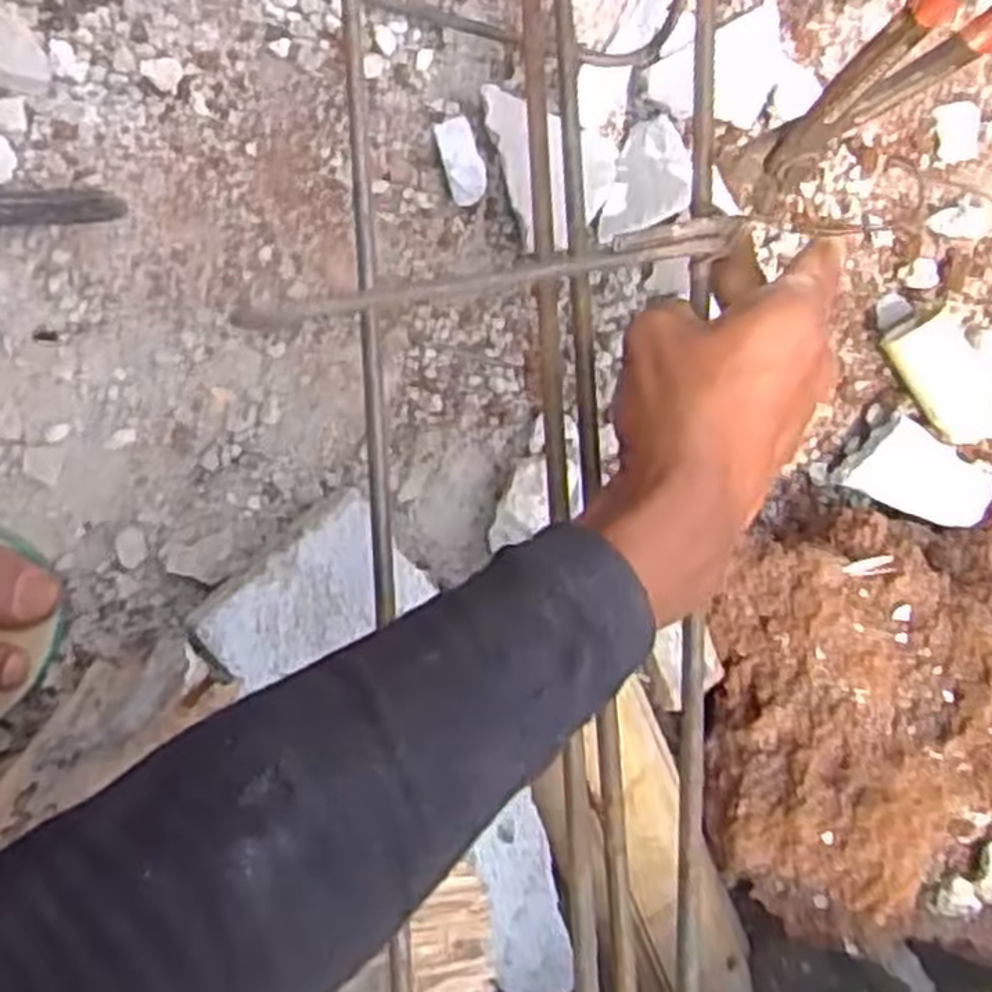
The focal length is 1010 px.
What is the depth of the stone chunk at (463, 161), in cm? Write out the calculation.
Endpoints: (449, 117), (474, 207)
Actual size ~ 4.6 cm
Size in the image = sqrt((474 - 449)**2 + (207 - 117)**2) = 93 px
Depth = focal length * actual size / size in the image = 1010 * 4.6 / 93 = 50.0 cm
